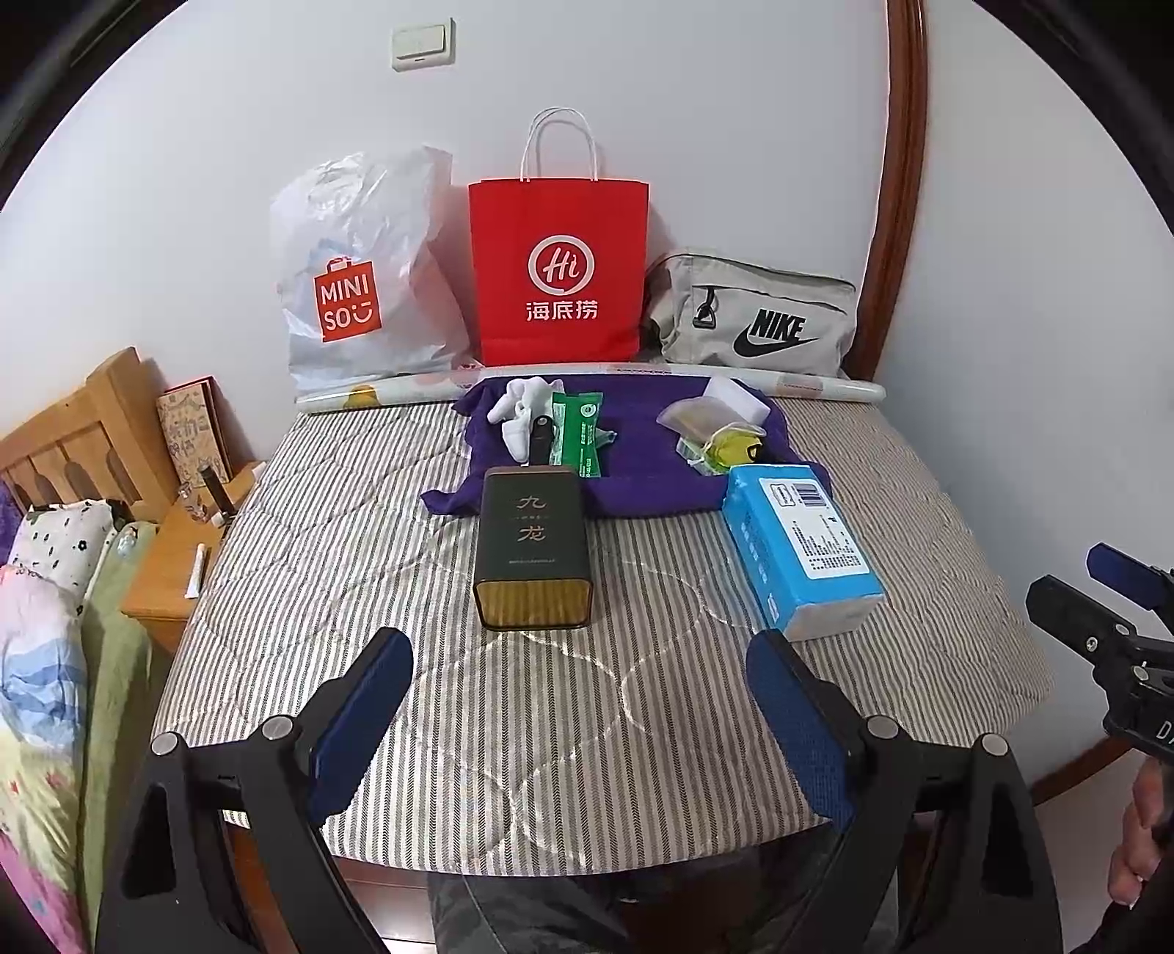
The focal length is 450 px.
Would a hand coming straight in from the left edge of the frame pass the white sock at column 522, row 412's horizontal position before reaching the blue tissue pack's?
A) yes
B) no
Answer:
A
Reading the scene right to left like a line of text, which comes first, the white sock at column 522, row 412 or the blue tissue pack?
A) the blue tissue pack
B) the white sock
Answer:
A
